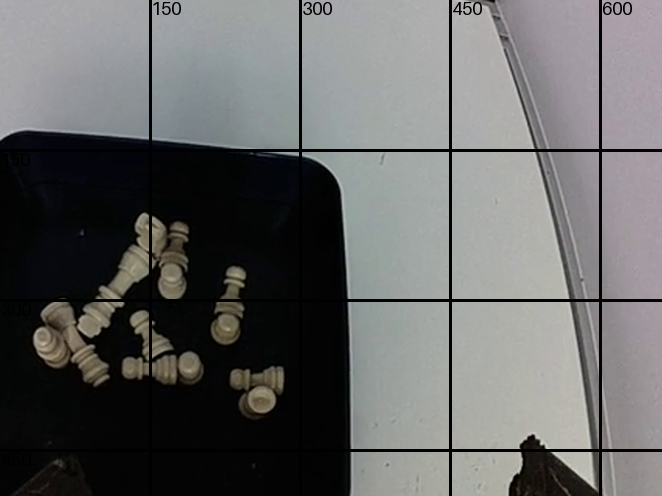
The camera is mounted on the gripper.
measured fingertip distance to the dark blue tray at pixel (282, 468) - 18cm
